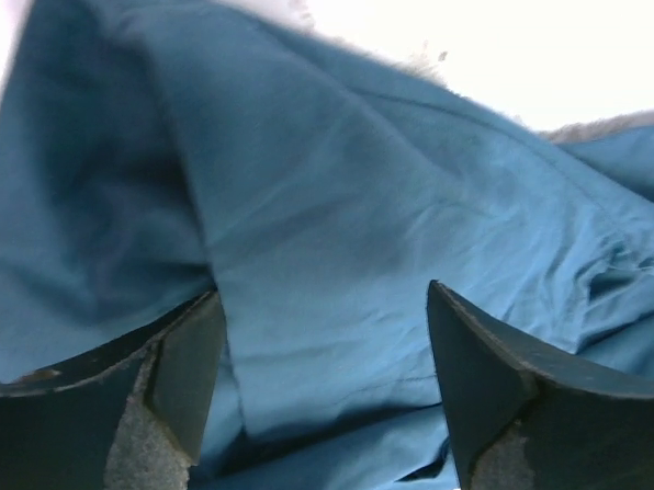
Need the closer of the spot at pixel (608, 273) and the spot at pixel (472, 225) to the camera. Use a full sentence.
Comparing the spot at pixel (608, 273) with the spot at pixel (472, 225), the nearer to the camera is the spot at pixel (472, 225).
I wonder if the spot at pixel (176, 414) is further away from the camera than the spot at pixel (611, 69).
No
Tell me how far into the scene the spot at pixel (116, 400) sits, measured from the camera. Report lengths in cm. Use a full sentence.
Relative to the camera, the spot at pixel (116, 400) sits at a depth of 7.4cm.
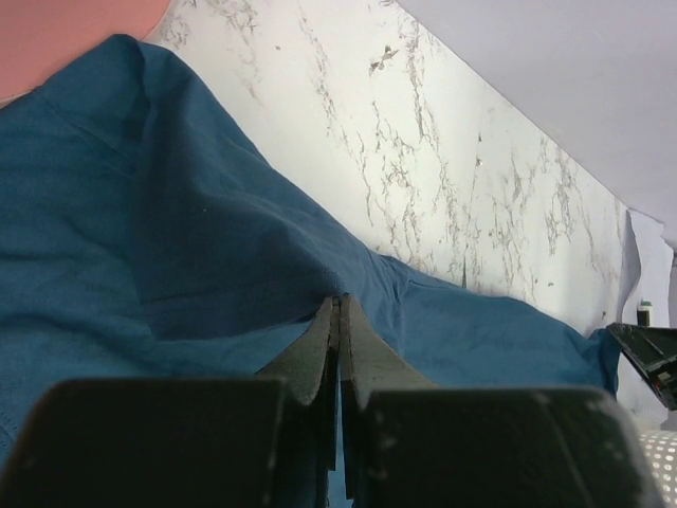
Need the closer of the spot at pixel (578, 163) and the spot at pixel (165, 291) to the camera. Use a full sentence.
Comparing the spot at pixel (578, 163) with the spot at pixel (165, 291), the nearer to the camera is the spot at pixel (165, 291).
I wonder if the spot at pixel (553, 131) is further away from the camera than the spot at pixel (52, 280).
Yes
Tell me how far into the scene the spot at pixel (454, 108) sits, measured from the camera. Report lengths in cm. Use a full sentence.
Relative to the camera, the spot at pixel (454, 108) sits at a depth of 37.9cm.
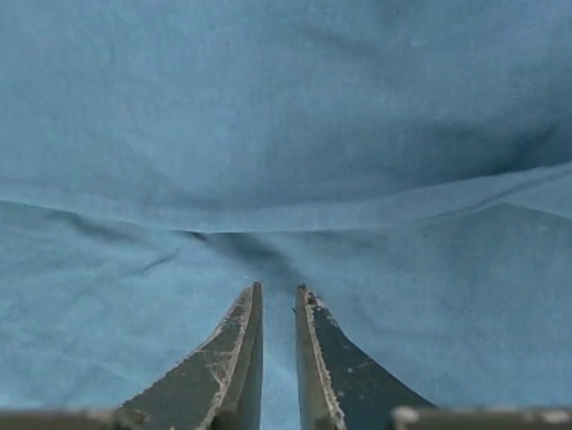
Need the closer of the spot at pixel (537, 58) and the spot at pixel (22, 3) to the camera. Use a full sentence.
Comparing the spot at pixel (537, 58) with the spot at pixel (22, 3), the nearer to the camera is the spot at pixel (537, 58).
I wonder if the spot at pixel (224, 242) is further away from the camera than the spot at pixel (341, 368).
Yes
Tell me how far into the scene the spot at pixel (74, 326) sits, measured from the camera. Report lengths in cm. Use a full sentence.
Relative to the camera, the spot at pixel (74, 326) sits at a depth of 27.3cm.
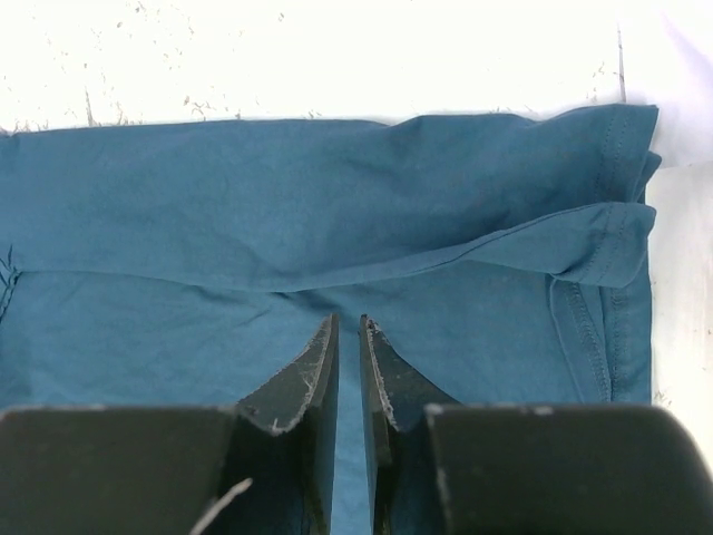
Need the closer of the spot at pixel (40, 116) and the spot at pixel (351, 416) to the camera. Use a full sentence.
Comparing the spot at pixel (40, 116) with the spot at pixel (351, 416), the nearer to the camera is the spot at pixel (351, 416).
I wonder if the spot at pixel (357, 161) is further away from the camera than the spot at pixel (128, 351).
No
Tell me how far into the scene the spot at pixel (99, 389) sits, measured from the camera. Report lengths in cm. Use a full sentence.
Relative to the camera, the spot at pixel (99, 389) sits at a depth of 31.7cm.
